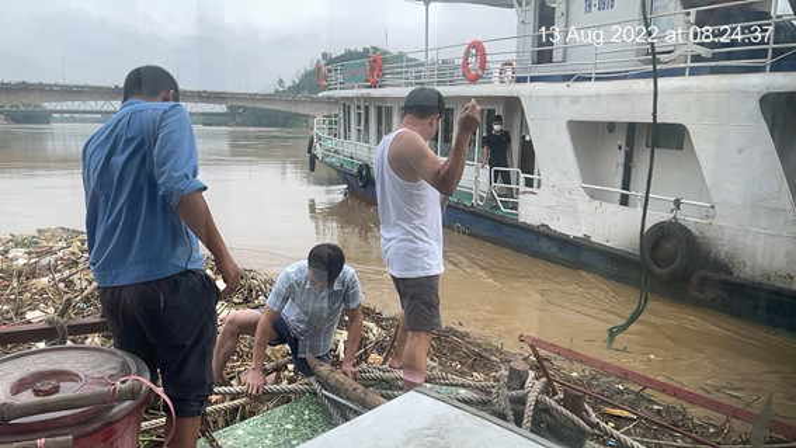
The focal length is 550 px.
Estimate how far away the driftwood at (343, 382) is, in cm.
237.0
